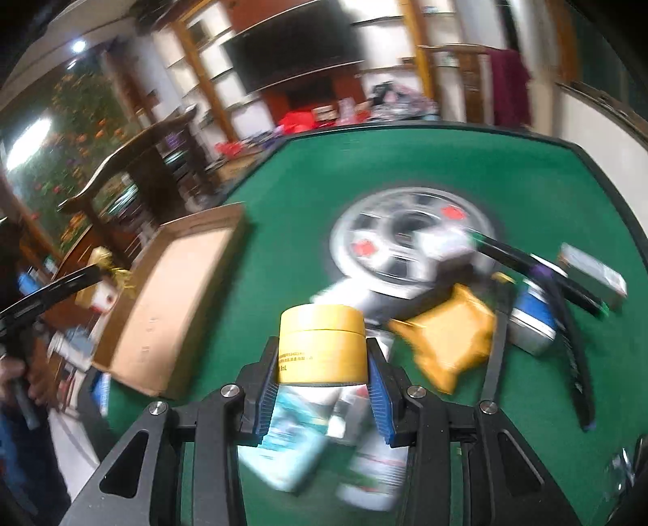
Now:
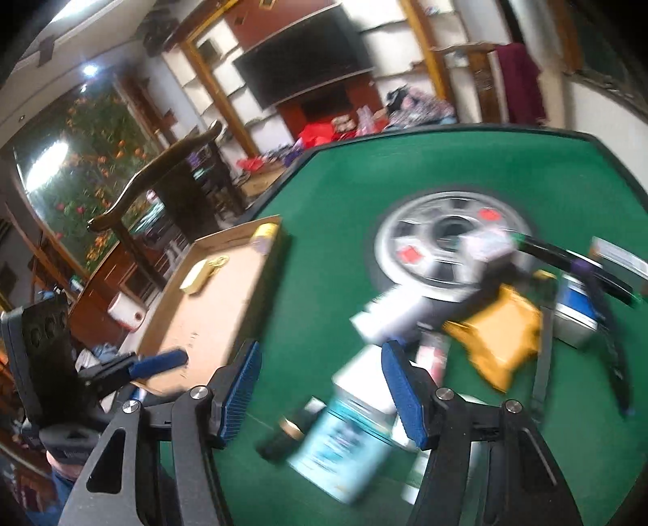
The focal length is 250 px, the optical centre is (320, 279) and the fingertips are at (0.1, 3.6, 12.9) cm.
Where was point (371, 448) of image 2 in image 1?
[309, 439]
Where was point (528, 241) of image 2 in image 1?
[488, 242]
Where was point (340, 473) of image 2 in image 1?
[279, 463]
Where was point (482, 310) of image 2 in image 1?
[433, 309]
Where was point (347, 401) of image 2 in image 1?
[288, 391]
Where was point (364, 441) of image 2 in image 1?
[302, 431]
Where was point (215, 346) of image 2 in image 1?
[170, 331]
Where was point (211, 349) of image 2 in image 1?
[167, 334]
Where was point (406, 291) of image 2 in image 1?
[354, 284]
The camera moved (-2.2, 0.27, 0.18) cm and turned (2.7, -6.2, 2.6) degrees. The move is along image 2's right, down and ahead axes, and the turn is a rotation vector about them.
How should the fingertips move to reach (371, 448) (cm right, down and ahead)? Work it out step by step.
Match in image 1: (309, 439)
Lens distortion: too large to triangulate
Depth ≈ 14.1 cm
Right of the camera ≈ 3.5 cm
Down from the camera ≈ 11.7 cm
Offset = (right, down, depth) - fingertips = (3.5, 11.7, 14.1) - (0.1, 3.6, 12.9) = (3.4, 8.1, 1.2) cm
Would closing now pinch that exact spot? no
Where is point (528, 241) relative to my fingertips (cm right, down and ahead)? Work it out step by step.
Match in image 1: (488, 242)
Lens distortion: too large to triangulate
Depth ≈ 15.9 cm
Right of the camera ≈ 18.2 cm
Down from the camera ≈ -3.3 cm
Offset = (right, down, depth) - fingertips = (18.2, -3.3, 15.9) - (0.1, 3.6, 12.9) = (18.1, -6.9, 3.0) cm
Would closing now pinch that exact spot? no
